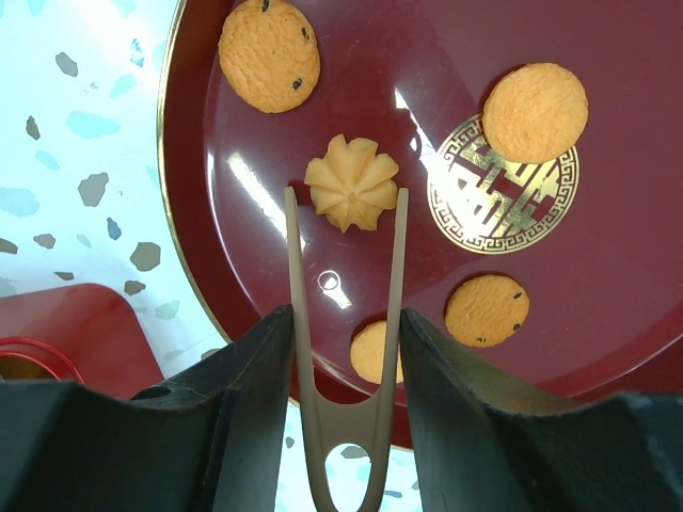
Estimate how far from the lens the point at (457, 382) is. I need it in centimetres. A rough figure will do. The point at (457, 382) appears at a camera distance of 8 cm.
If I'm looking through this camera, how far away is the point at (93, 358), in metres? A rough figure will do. In camera coordinates, the point at (93, 358) has a depth of 0.20 m.
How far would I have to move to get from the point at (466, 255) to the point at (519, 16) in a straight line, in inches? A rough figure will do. The point at (466, 255) and the point at (519, 16) are 4 in apart.
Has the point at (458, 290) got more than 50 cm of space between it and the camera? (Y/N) N.
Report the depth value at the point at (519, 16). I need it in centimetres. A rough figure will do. From the lens, the point at (519, 16) is about 17 cm away.
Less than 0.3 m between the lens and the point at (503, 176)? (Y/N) Y.
